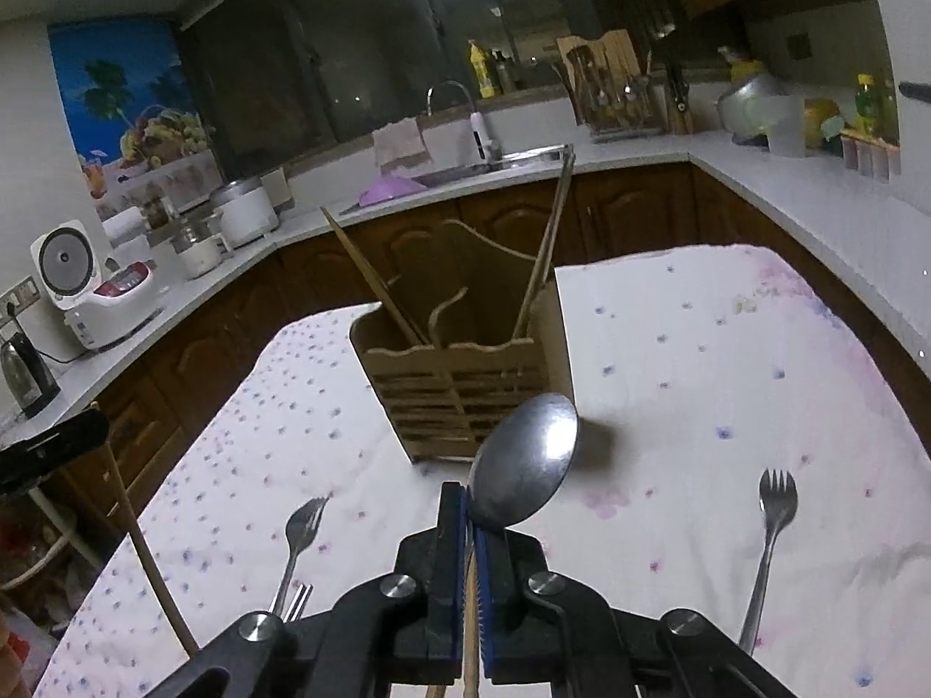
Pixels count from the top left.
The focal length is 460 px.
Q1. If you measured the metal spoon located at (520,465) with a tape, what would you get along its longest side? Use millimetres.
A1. 37 millimetres

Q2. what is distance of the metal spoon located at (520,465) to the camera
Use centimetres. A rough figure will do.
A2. 11 centimetres

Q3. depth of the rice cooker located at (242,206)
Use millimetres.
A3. 1638 millimetres

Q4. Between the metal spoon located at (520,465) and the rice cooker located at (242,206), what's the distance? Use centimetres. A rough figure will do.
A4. 194 centimetres

